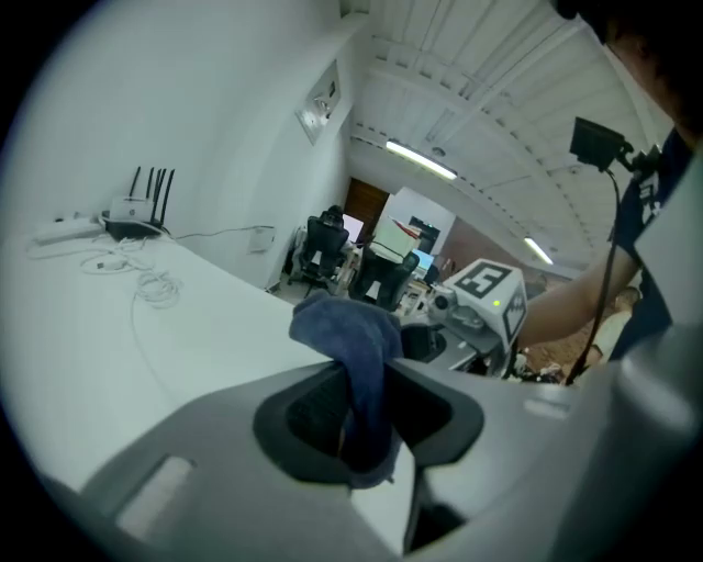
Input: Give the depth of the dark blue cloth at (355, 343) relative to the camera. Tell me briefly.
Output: The camera is 0.3 feet from the dark blue cloth at (355, 343).
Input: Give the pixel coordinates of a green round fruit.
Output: I'd need a view that shows the green round fruit, and this one doesn't.
